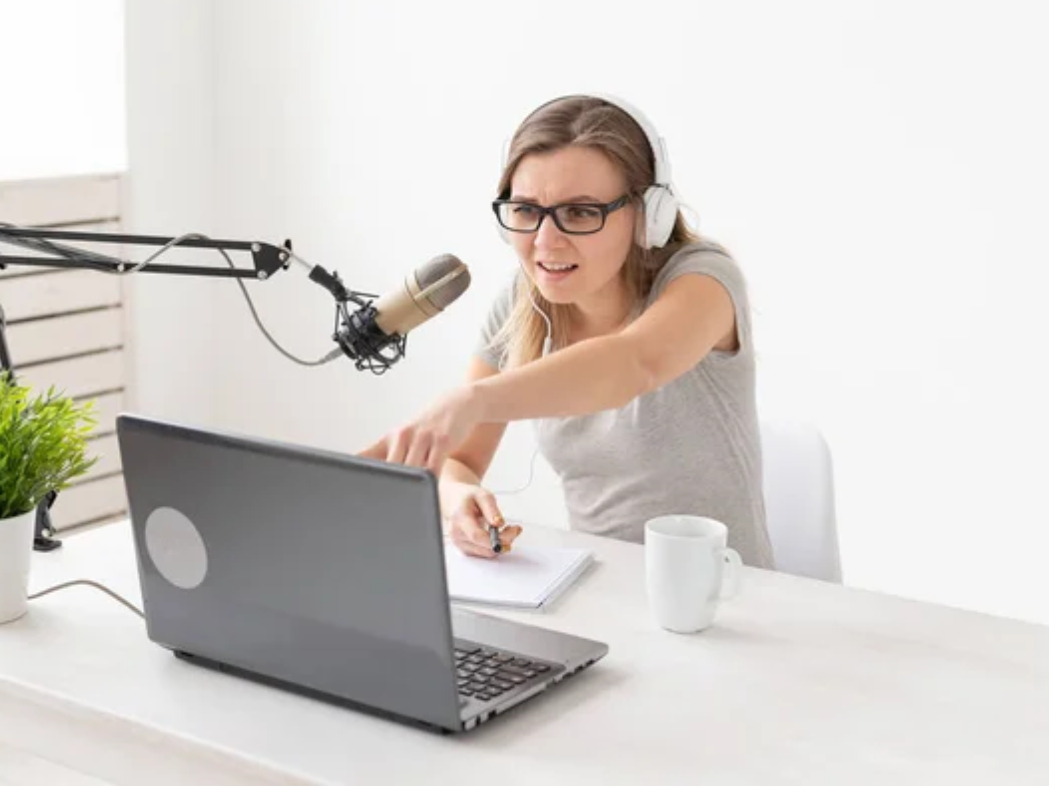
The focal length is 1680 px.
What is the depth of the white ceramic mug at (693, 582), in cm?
170.4
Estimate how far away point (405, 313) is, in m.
1.675
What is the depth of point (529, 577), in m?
1.874
